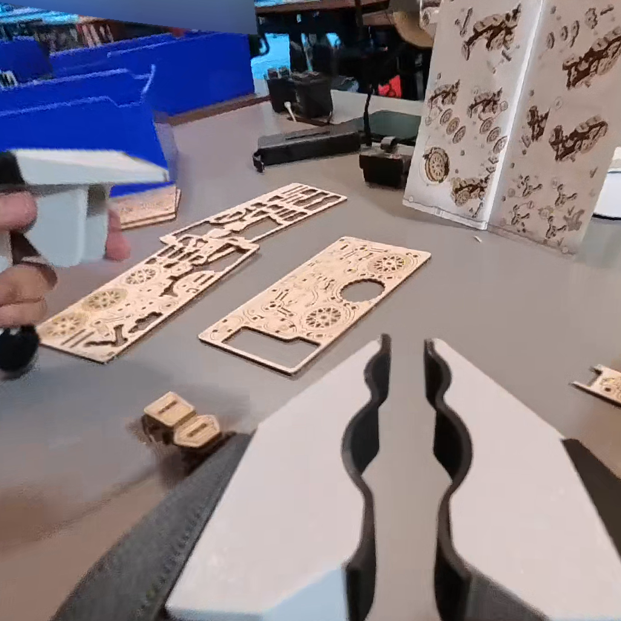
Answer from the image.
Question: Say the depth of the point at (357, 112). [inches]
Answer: 33.6

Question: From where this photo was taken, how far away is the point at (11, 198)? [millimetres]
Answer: 296

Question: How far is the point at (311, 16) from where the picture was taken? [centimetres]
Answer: 283.7

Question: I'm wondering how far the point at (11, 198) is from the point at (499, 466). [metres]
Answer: 0.292

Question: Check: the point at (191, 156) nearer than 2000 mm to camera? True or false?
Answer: true

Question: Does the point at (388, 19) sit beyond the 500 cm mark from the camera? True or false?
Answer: false

